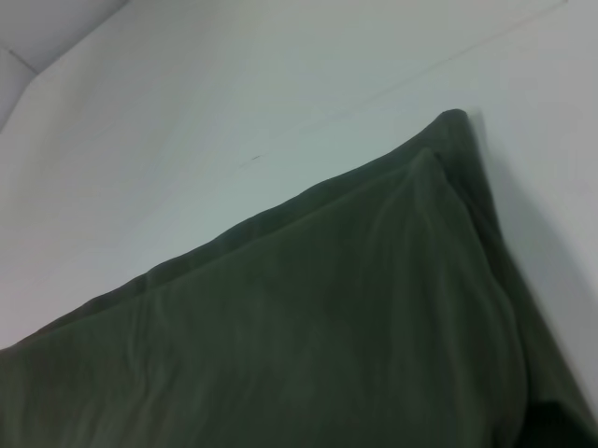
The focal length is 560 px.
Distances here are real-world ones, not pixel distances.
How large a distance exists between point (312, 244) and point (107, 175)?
1.219 ft

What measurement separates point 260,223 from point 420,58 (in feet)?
0.536

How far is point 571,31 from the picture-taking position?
329 mm

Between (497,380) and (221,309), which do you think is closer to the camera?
(497,380)

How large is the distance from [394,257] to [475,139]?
0.284 ft

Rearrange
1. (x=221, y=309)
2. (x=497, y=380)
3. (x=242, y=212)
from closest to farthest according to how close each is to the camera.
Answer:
1. (x=497, y=380)
2. (x=221, y=309)
3. (x=242, y=212)

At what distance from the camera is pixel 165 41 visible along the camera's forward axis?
785 mm

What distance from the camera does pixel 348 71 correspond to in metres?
0.452

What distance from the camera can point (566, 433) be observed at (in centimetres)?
21.4

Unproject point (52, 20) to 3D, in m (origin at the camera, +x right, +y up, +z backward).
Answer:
(-0.475, 0.391, -1.080)

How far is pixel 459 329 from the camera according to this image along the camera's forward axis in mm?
259

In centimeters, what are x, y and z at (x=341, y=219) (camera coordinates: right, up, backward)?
(2.3, 0.4, -34.9)

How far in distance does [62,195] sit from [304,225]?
442mm

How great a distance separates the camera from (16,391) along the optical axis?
18.77 inches

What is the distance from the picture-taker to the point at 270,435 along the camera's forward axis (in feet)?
0.947

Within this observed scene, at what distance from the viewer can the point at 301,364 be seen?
0.301 metres

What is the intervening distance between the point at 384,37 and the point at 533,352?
0.292 m

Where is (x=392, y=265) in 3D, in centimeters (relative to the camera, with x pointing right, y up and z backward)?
(4.7, -2.1, -30.2)

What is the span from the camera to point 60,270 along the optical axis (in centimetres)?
57.6

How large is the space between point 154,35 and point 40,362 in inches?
20.63

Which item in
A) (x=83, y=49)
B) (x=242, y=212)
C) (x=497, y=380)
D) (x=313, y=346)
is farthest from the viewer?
(x=83, y=49)

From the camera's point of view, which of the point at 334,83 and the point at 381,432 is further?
the point at 334,83

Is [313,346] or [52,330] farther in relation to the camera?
[52,330]
